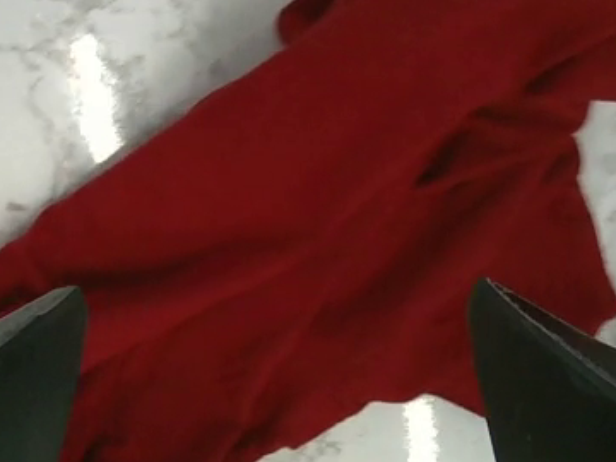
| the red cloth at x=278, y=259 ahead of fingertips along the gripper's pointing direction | 4.1 in |
